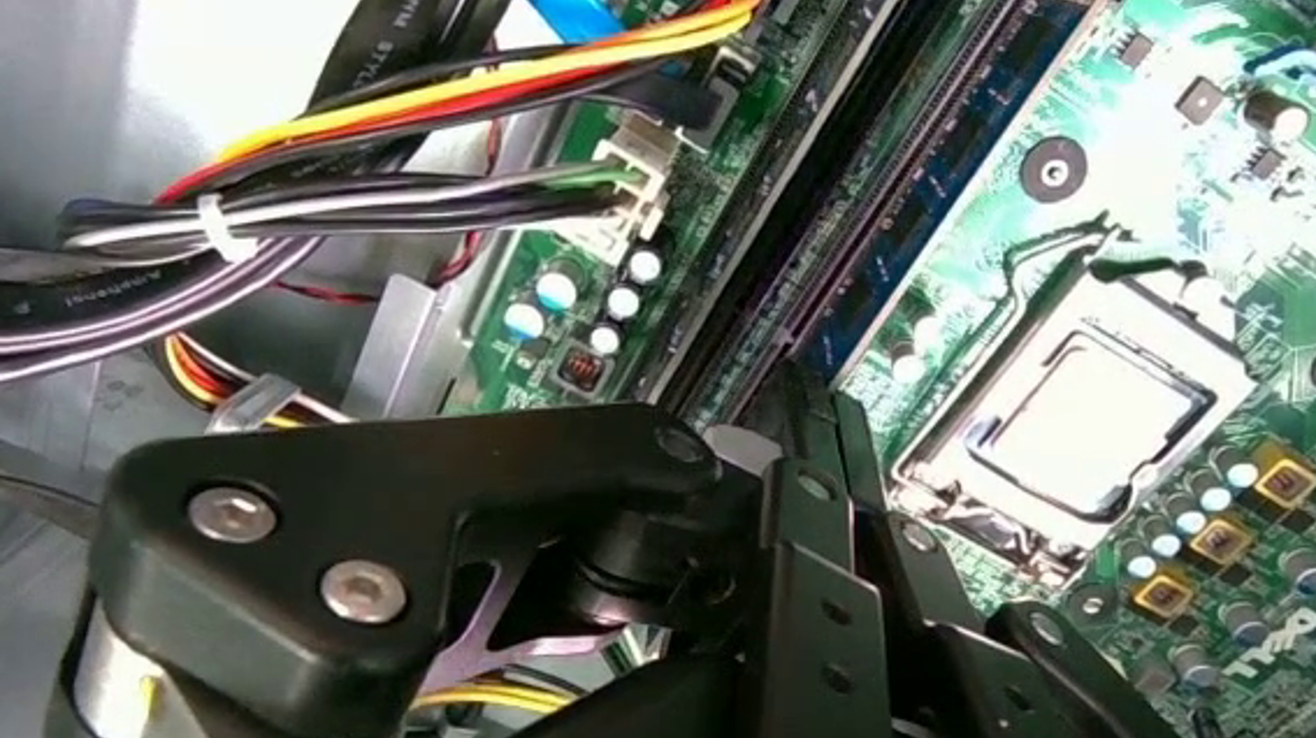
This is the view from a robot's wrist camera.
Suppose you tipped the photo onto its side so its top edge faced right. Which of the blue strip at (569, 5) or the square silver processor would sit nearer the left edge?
The square silver processor
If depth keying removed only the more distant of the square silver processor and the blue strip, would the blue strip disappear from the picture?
No
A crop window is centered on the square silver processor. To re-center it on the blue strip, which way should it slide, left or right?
Left
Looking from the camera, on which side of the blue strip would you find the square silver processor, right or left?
Right
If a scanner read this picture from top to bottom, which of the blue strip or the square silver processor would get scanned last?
The square silver processor
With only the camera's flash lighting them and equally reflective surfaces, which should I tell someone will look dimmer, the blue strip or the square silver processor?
The square silver processor
